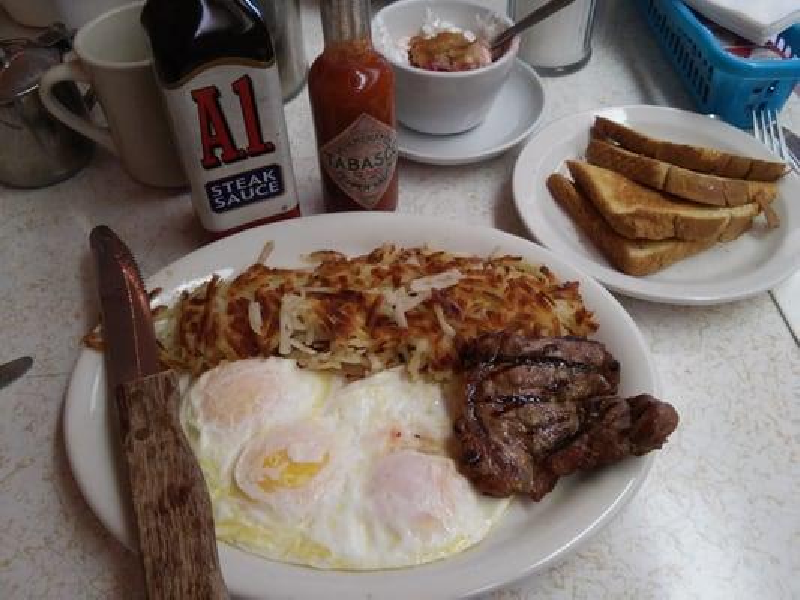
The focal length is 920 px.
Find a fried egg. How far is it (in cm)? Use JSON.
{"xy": [332, 465], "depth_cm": 45.8}
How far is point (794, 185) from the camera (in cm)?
59.9
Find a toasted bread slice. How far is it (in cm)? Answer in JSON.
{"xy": [691, 155], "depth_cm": 60.5}
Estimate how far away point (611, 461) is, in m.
0.451
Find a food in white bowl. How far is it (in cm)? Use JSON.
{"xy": [443, 44], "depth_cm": 62.2}
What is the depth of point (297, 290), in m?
0.509
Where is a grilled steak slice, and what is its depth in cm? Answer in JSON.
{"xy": [548, 413], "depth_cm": 46.5}
